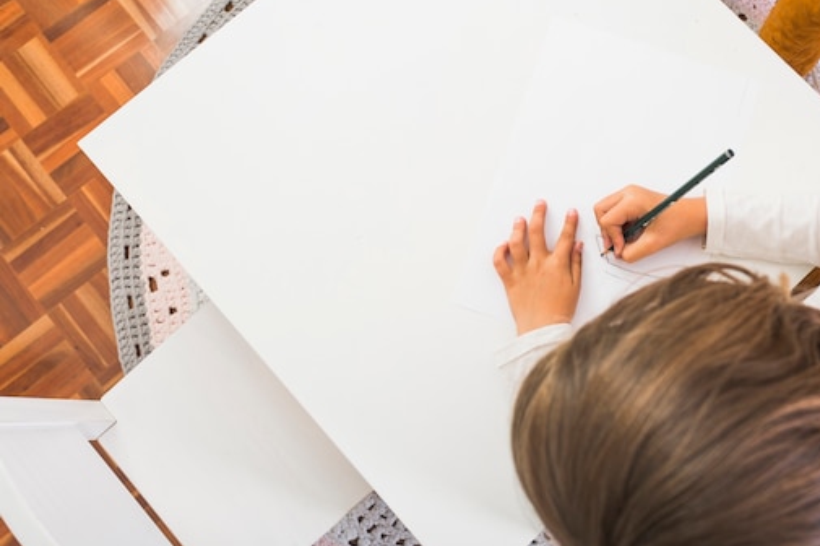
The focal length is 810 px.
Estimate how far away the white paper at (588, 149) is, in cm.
78.4
